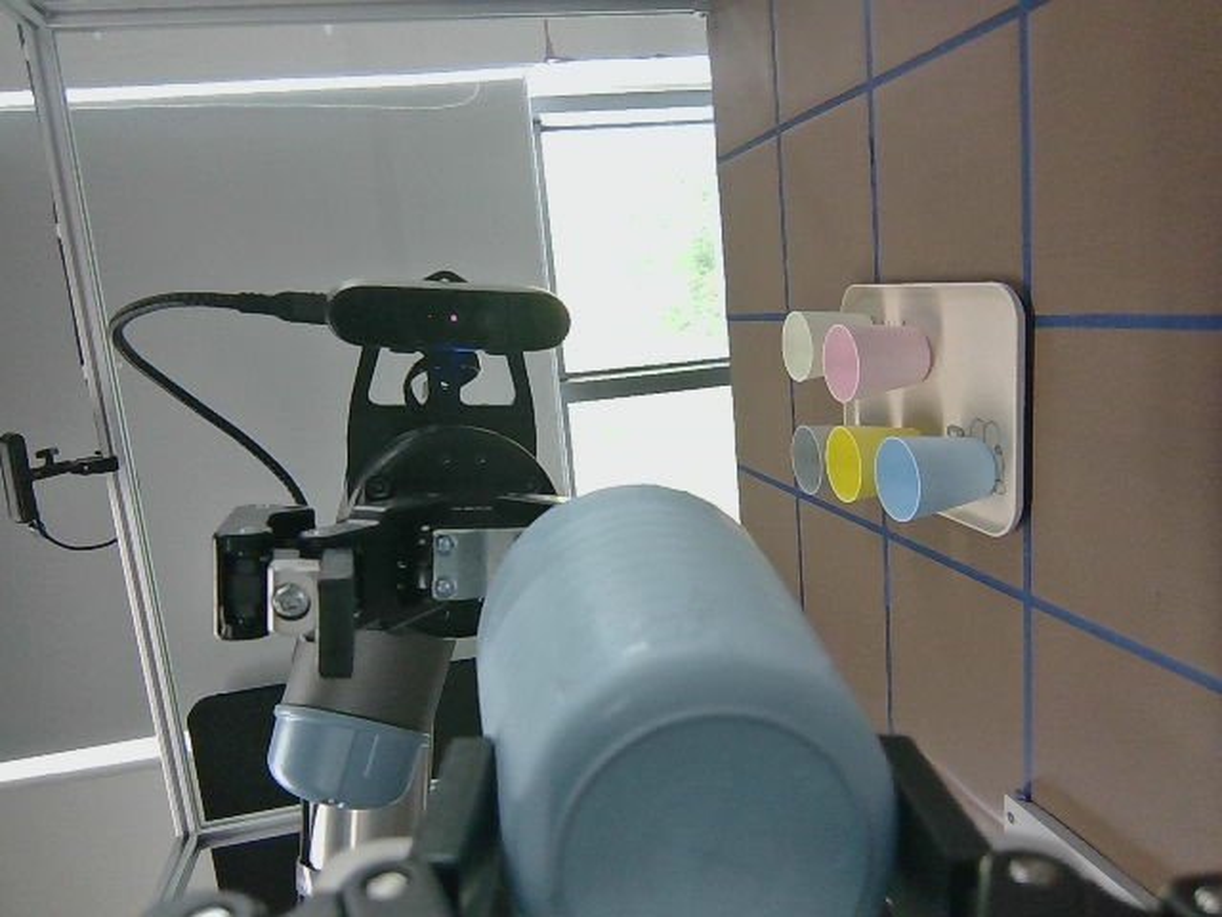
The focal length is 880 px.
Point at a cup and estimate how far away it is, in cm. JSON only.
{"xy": [881, 358], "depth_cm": 83.9}
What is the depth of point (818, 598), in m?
1.211
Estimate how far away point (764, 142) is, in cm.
118.9
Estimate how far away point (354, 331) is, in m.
0.281
